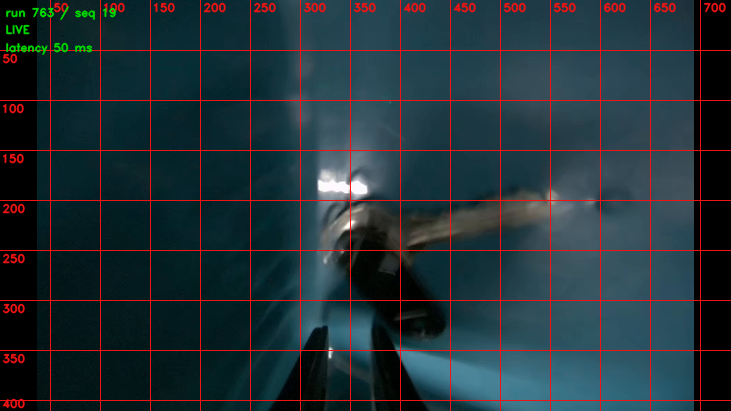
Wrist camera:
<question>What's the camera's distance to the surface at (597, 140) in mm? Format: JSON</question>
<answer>{"result_mm": 42}</answer>
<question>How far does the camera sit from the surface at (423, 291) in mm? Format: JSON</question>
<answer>{"result_mm": 76}</answer>
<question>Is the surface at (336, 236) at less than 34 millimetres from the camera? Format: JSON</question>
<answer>{"result": false}</answer>
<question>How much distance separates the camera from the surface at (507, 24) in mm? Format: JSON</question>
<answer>{"result_mm": 39}</answer>
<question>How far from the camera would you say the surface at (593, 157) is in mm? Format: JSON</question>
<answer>{"result_mm": 44}</answer>
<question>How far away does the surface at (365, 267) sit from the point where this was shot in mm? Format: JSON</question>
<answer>{"result_mm": 80}</answer>
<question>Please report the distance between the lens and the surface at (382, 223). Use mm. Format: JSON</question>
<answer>{"result_mm": 69}</answer>
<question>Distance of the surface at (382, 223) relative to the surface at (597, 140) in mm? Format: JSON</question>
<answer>{"result_mm": 48}</answer>
